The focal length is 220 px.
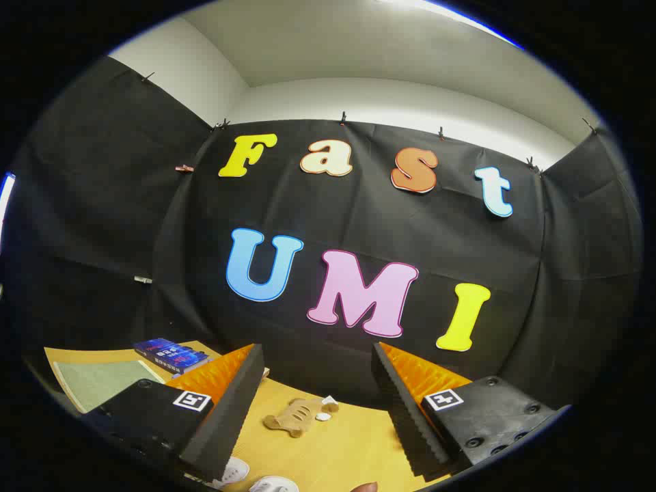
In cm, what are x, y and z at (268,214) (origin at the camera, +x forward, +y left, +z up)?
(90.8, 24.6, 15.1)

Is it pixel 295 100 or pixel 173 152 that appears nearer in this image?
pixel 173 152

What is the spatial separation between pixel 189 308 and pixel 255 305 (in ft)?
1.30

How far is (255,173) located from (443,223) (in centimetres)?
87.1

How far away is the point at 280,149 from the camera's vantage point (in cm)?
99.9

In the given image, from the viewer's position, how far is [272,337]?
2.572 ft

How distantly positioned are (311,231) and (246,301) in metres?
0.42

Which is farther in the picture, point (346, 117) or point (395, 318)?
point (346, 117)

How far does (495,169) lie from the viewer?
78.6cm

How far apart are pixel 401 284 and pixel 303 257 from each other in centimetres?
37.6

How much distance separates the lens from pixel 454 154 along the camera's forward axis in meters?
0.85

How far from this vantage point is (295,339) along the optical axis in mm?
764

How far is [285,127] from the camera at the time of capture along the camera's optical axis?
1.04 m

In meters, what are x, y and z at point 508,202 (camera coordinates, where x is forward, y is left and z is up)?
(0.742, -0.803, 0.232)

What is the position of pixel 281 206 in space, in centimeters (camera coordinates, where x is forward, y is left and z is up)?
(90.9, 19.4, 18.9)

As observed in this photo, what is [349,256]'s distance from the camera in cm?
80.5

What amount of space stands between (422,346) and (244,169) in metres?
1.19

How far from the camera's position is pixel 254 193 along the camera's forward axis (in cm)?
95.4

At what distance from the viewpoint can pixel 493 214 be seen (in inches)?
29.62

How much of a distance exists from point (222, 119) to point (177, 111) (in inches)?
17.13

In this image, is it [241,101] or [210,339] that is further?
[241,101]

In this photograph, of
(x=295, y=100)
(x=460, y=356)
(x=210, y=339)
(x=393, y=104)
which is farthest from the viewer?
(x=295, y=100)

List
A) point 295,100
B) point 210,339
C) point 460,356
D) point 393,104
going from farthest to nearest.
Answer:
point 295,100 → point 393,104 → point 210,339 → point 460,356
